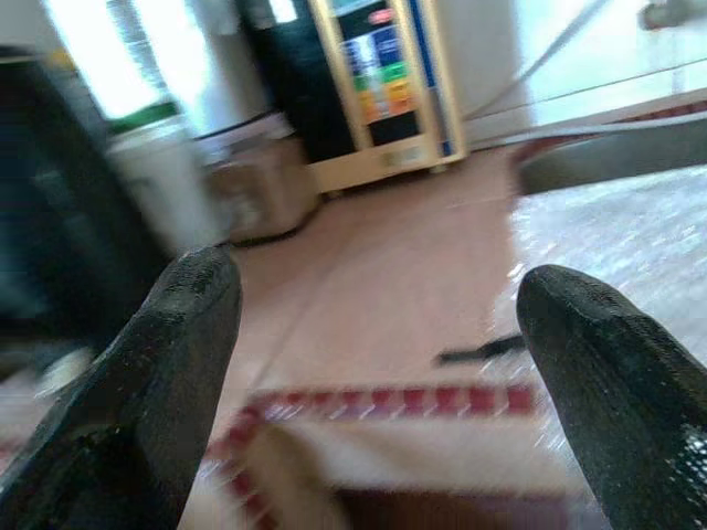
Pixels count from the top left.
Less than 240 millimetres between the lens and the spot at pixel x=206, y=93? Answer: Nope.
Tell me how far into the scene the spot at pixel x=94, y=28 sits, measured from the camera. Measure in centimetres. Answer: Looks like 53.7 centimetres.
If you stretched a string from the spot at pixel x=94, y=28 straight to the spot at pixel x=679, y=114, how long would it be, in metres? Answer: My estimate is 0.756 metres.
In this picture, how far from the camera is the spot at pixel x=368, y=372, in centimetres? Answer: 32.0 centimetres.
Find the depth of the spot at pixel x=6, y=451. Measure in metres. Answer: About 0.376 metres.
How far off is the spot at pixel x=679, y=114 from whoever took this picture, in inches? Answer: Looks like 23.2 inches.
